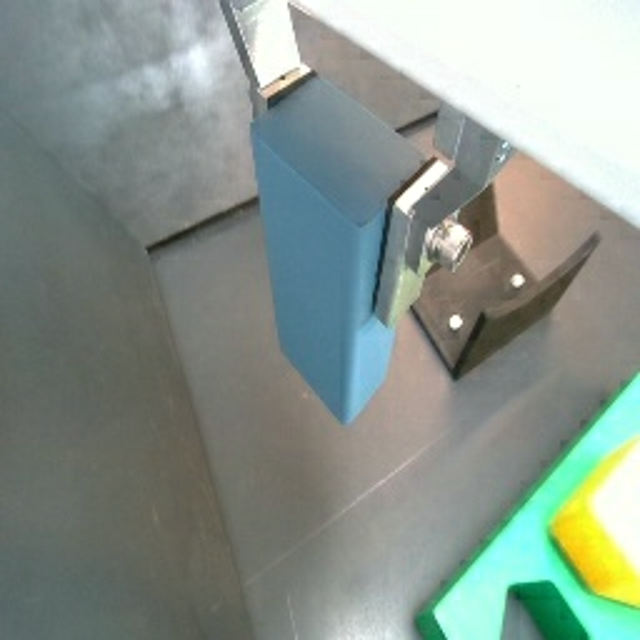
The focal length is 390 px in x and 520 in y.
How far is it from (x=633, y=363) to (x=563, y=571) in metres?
0.198

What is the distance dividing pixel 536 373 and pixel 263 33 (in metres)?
0.316

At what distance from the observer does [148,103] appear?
37.1 centimetres

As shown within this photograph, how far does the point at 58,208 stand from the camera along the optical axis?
1.053 feet

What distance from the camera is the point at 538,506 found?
24.6 centimetres

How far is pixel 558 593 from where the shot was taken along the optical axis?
22.9cm

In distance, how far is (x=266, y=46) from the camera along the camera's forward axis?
0.137m

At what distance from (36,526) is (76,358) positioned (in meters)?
0.091

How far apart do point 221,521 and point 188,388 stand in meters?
0.092

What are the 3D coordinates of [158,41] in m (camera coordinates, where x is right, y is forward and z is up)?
(-0.146, 0.368, 0.201)

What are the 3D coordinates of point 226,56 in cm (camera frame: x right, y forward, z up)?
(-8.6, 38.9, 20.0)

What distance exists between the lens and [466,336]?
1.142ft

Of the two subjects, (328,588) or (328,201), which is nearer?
(328,201)

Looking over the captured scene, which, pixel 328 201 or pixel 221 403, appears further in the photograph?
pixel 221 403

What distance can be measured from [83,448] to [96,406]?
0.027m

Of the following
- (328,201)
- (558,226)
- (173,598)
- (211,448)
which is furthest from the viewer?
(558,226)

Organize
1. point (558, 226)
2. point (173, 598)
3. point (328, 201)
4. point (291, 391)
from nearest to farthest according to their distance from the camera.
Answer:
1. point (328, 201)
2. point (173, 598)
3. point (291, 391)
4. point (558, 226)

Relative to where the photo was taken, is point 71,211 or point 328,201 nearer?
point 328,201

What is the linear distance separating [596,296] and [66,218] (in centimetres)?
48.4

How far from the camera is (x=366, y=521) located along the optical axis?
29.0 cm

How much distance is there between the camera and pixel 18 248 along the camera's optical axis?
0.270 meters

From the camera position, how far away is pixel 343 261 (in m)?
0.129

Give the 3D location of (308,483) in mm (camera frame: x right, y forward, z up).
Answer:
(-3, 301, -93)
